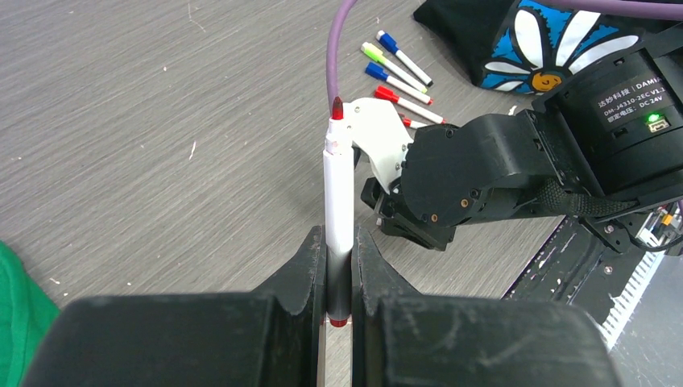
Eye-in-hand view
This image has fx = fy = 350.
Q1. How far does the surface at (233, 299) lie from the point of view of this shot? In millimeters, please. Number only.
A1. 36

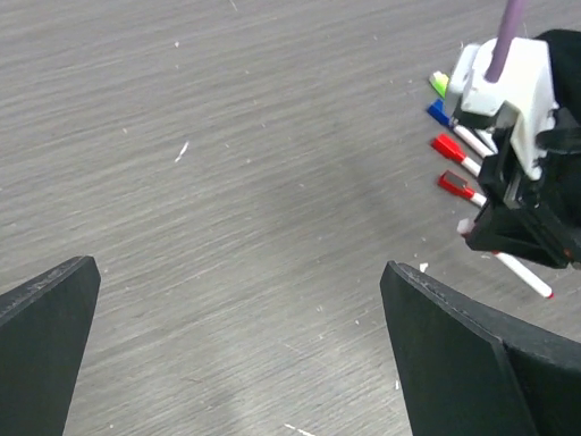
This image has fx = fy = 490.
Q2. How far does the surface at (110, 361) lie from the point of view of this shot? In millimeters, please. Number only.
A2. 361

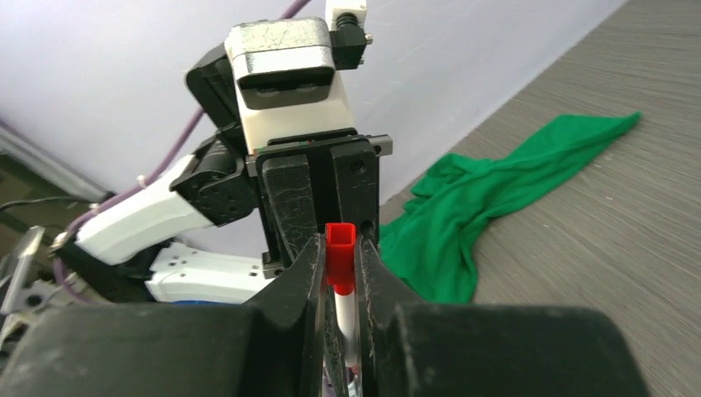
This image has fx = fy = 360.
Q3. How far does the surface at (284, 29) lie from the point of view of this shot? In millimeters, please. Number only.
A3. 146

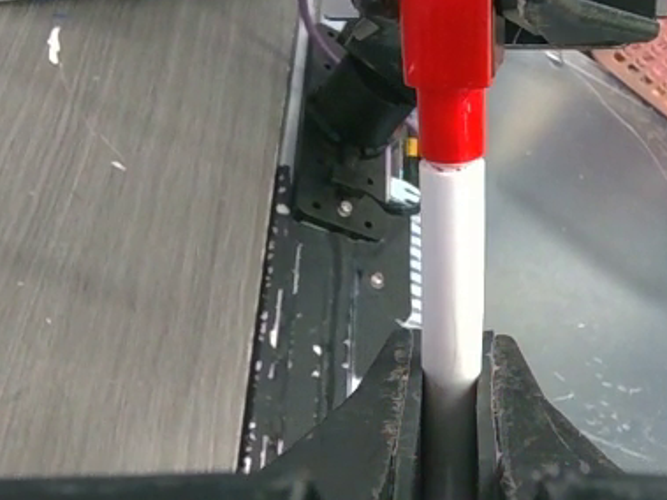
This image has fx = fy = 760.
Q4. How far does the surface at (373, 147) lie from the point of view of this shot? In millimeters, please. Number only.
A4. 563

